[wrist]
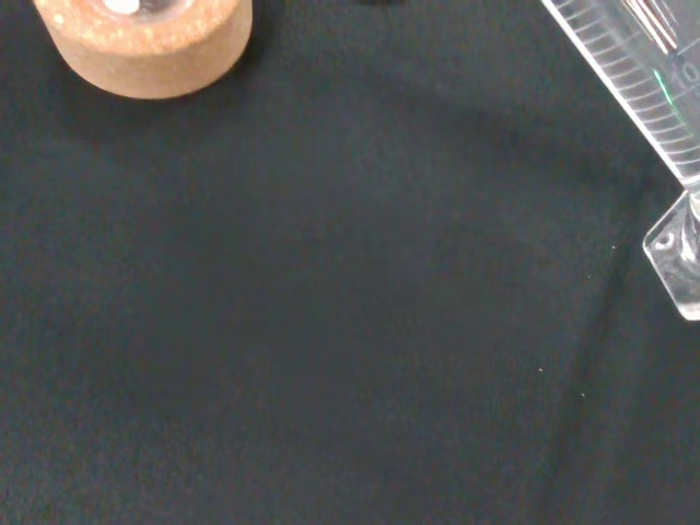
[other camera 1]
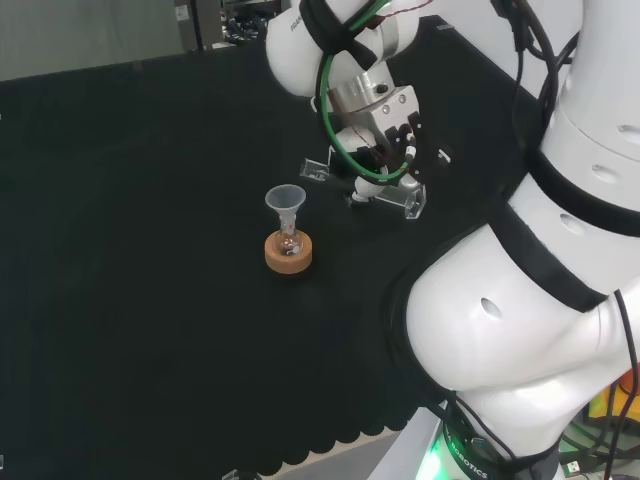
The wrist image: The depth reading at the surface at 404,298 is 24.5 centimeters.
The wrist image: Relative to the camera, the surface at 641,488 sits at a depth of 23.4 centimeters.
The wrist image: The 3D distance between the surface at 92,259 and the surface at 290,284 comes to 6.9 centimeters.
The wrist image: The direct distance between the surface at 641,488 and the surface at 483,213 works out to 11.2 centimeters.
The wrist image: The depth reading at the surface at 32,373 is 22.1 centimeters.
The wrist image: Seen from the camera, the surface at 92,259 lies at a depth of 23.5 centimeters.
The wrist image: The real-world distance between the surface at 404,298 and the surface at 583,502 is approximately 9.3 centimeters.
